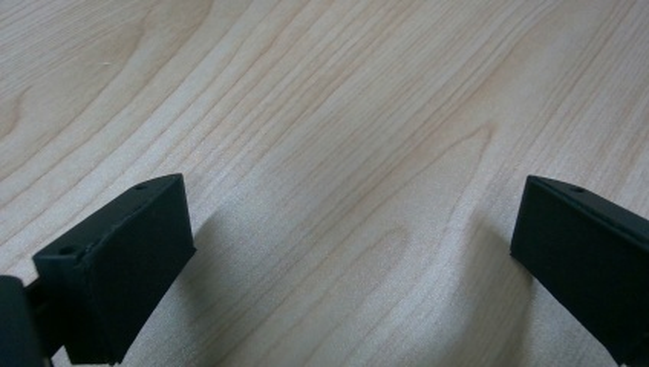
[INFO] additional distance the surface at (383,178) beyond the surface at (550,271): 3.0 centimeters
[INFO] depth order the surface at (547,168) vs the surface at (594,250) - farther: The surface at (547,168)
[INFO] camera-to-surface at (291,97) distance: 11.7 centimeters
